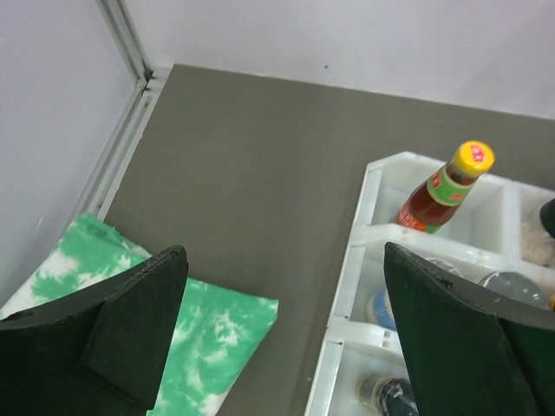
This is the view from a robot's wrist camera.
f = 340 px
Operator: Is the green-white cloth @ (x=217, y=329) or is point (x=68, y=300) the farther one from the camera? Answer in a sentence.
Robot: Between the green-white cloth @ (x=217, y=329) and point (x=68, y=300), the one lying at greater depth is the green-white cloth @ (x=217, y=329).
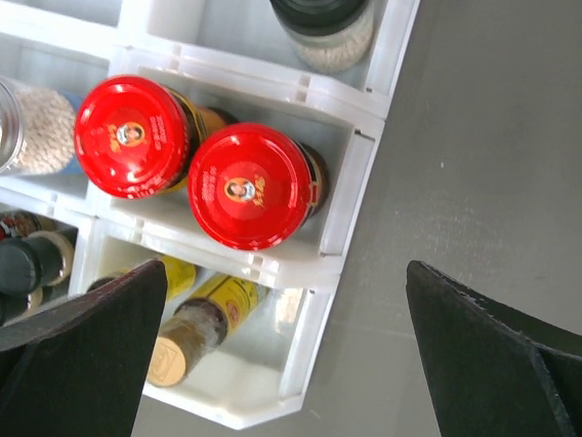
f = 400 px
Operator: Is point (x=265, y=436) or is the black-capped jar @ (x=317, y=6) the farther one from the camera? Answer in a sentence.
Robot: Between point (x=265, y=436) and the black-capped jar @ (x=317, y=6), the one lying at greater depth is point (x=265, y=436).
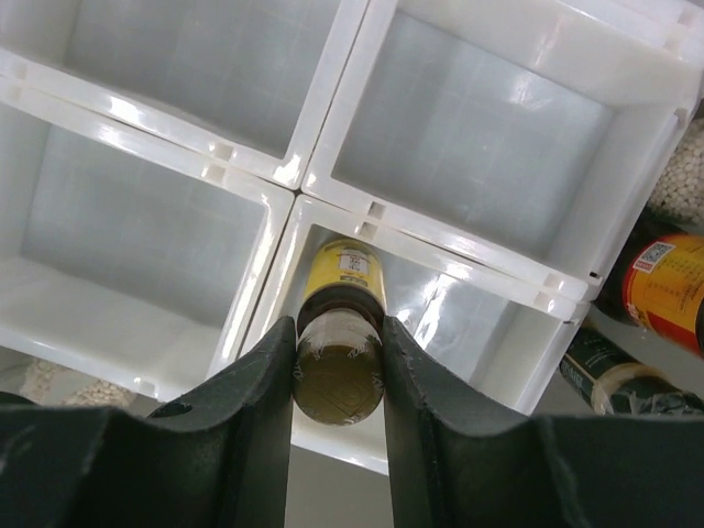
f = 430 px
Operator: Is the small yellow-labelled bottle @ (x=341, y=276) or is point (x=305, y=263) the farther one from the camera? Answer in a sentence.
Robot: Between the small yellow-labelled bottle @ (x=341, y=276) and point (x=305, y=263), the one lying at greater depth is point (x=305, y=263).
